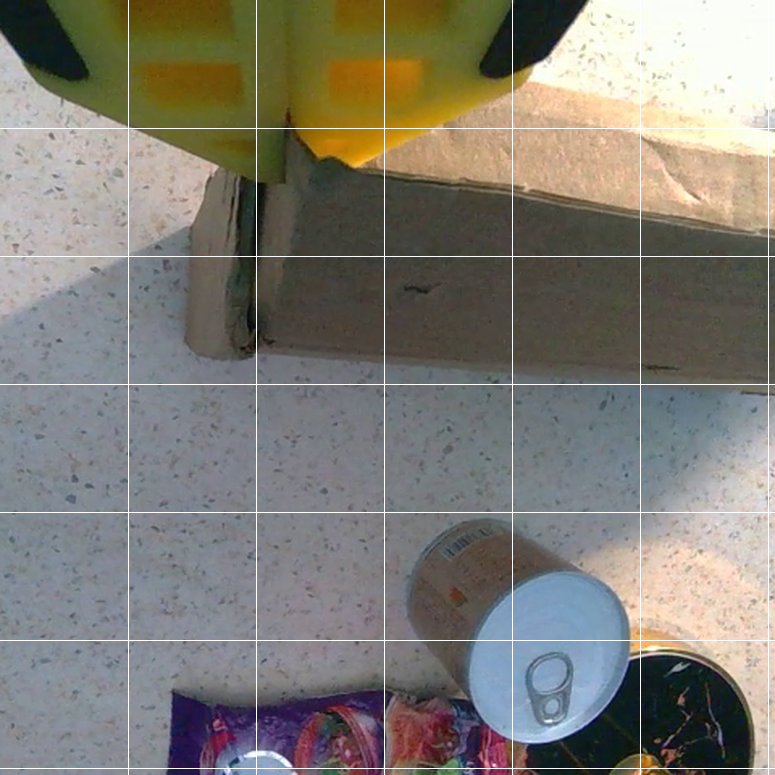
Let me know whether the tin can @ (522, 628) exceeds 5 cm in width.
yes
